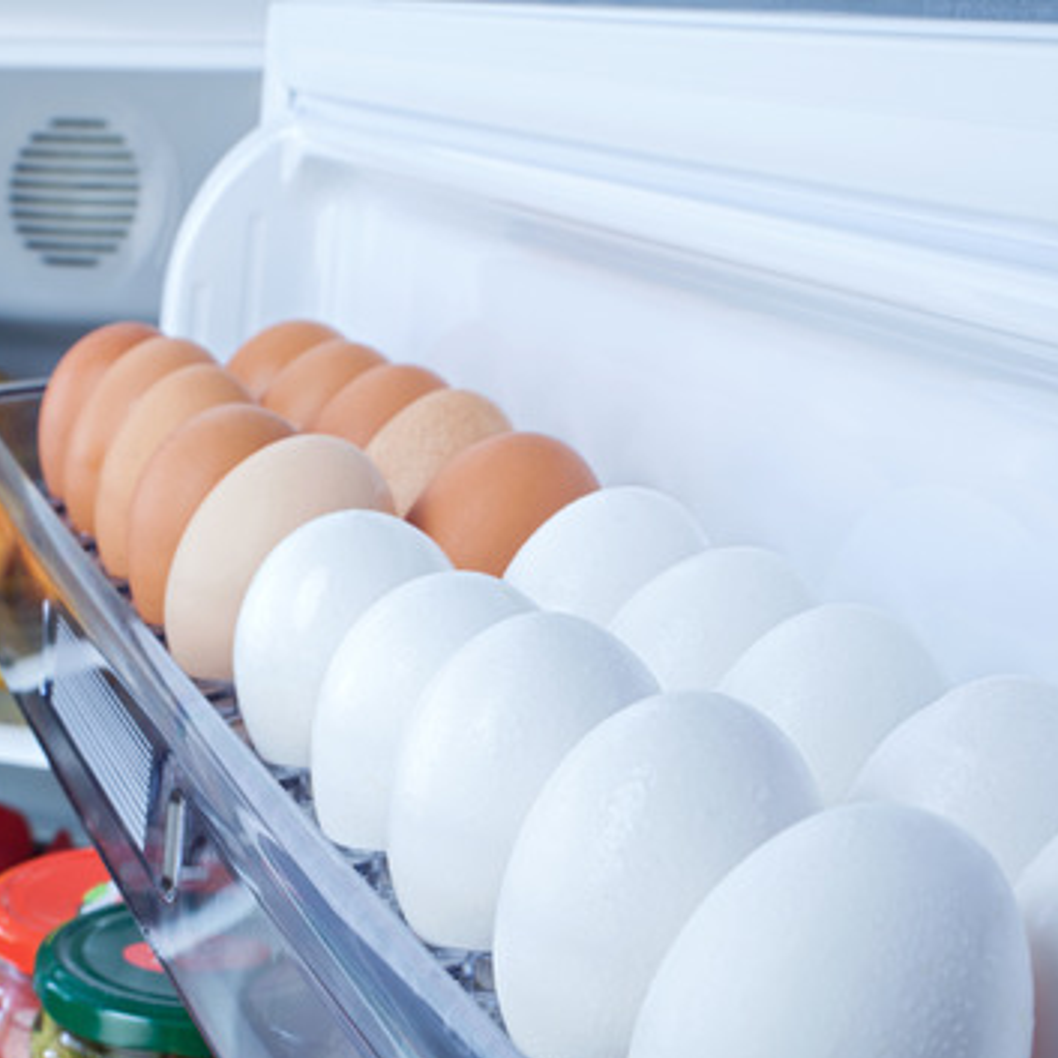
Q1. The brown egg at <187, 490>: less than 200 centimetres from camera? (yes/no)
A1. Yes.

Q2. Checking: how far is the brown egg at <187, 490> from point <846, 421> in cm?
A2. About 19.0 centimetres.

Q3. From the camera, how far is point <846, 421> in cm?
A3. About 89.8 centimetres.

Q4. Which is nearer to the camera, would you say: point <756, 978> or point <130, 25>?
A4. Point <756, 978>.

